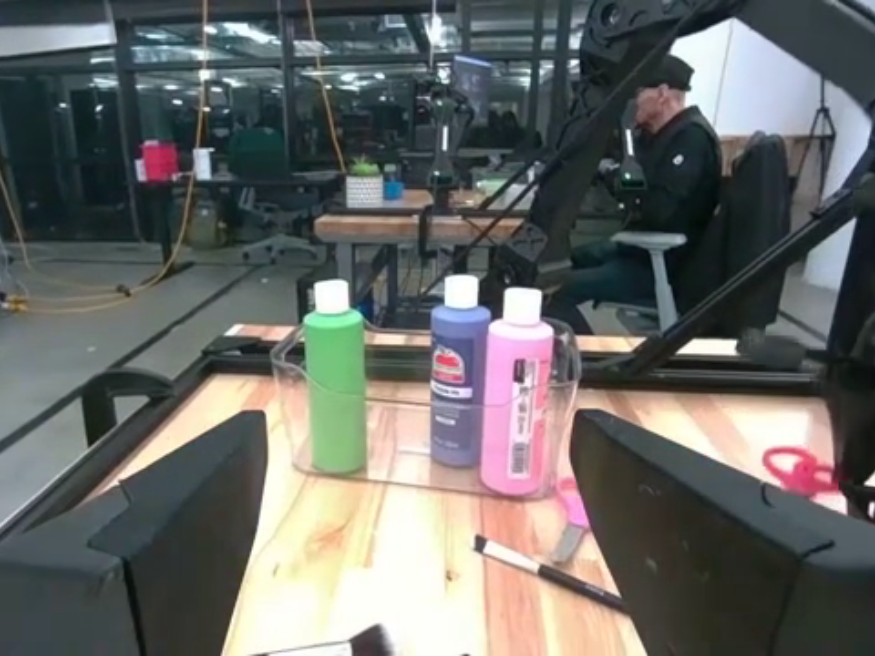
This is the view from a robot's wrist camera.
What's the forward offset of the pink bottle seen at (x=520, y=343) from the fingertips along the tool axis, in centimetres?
31.2 centimetres
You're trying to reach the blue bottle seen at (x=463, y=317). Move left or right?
right
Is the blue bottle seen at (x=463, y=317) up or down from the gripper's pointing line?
down
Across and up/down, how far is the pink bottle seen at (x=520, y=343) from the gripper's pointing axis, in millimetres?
95 millimetres right, then 100 millimetres down
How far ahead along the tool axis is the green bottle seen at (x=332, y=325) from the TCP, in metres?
0.343 metres
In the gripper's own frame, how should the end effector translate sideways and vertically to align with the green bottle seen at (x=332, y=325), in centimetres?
4.6 centimetres left, then 9.7 centimetres down
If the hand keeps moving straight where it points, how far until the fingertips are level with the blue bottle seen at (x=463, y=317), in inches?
14.0 inches
